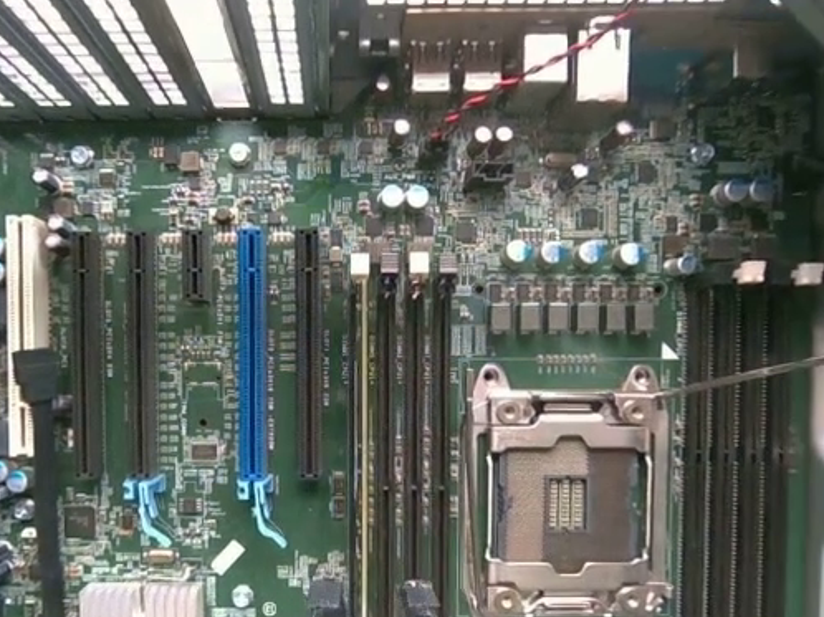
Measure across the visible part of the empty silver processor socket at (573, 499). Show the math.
Actual size: about 7.6 cm
Endpoints: (466, 501), (667, 499)
Size in the image = sqrt((667 - 466)^2 + (501 - 499)^2) = 201 px
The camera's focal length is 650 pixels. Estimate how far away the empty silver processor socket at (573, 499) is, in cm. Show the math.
Distance = focal length * actual size / size in the image = 650 * 7.6 / 201 = 24.6 cm
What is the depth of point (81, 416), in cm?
23.5
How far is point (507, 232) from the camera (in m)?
0.24
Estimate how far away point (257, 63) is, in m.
0.20
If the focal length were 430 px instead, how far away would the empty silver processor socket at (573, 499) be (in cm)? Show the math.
Distance = focal length * actual size / size in the image = 430 * 7.6 / 201 = 16.3 cm
